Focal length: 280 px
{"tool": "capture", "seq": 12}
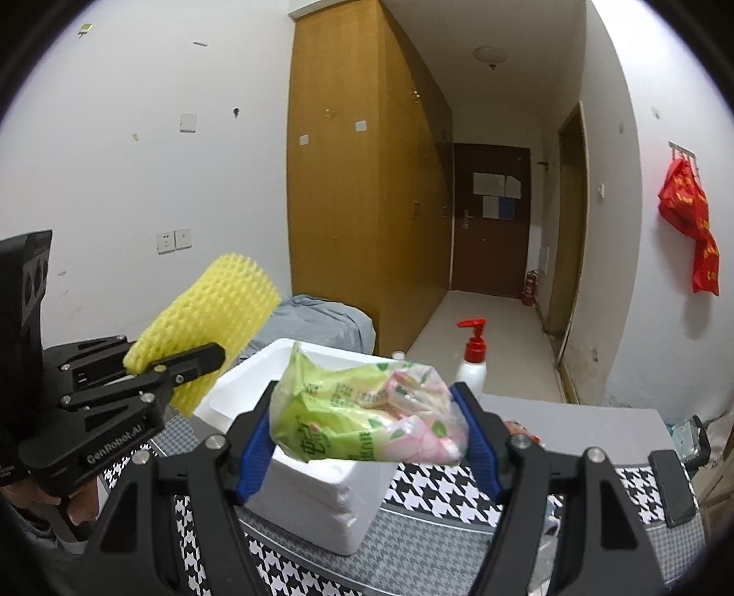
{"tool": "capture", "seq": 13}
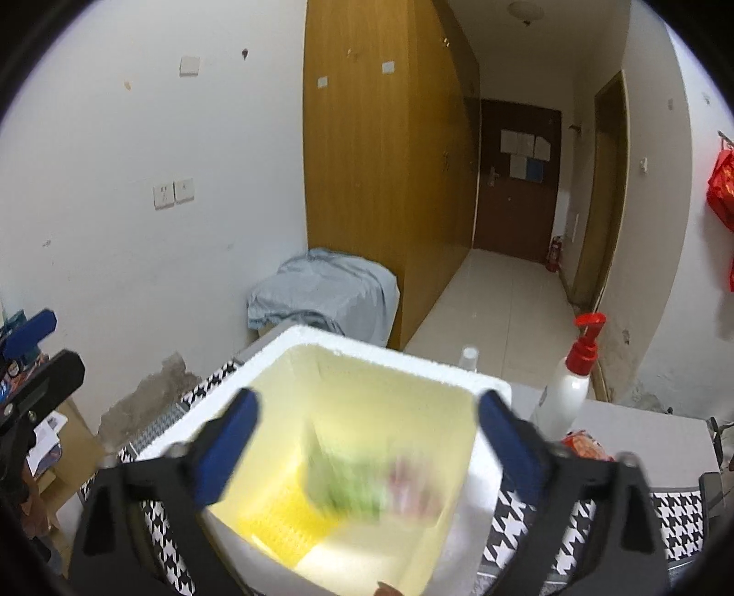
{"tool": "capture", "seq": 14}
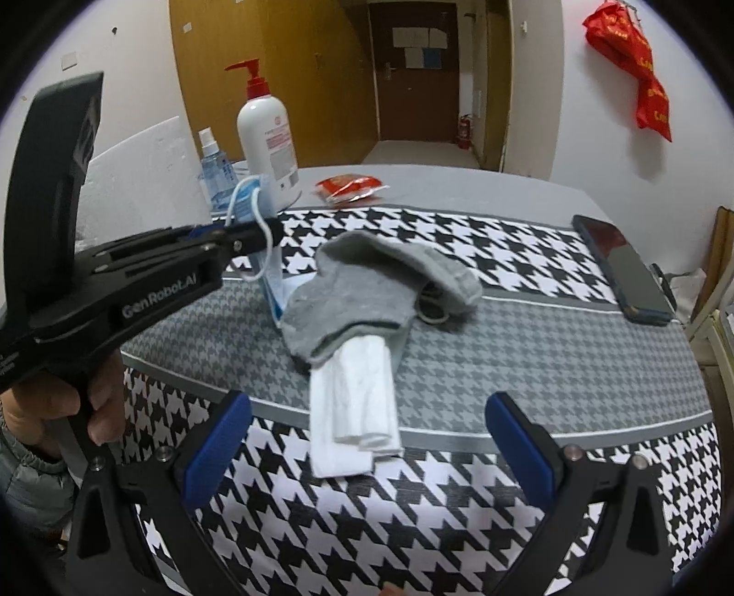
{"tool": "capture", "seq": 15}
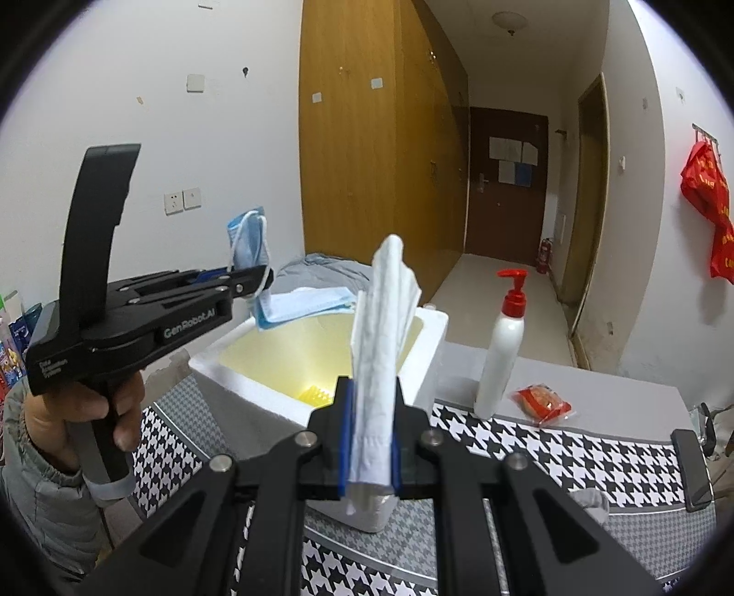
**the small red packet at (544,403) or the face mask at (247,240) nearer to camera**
face mask

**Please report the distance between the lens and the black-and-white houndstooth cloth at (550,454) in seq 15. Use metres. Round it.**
0.3

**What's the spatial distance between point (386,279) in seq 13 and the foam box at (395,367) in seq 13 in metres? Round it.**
1.2

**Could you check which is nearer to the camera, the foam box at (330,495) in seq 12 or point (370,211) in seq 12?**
foam box at (330,495) in seq 12

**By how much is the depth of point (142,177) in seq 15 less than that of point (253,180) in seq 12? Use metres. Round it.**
0.6

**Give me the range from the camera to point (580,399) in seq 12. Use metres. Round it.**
1.3

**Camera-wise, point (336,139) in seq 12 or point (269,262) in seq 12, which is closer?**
point (336,139) in seq 12

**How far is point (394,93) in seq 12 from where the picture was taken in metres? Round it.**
1.3

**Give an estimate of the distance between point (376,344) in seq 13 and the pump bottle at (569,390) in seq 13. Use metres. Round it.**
1.2

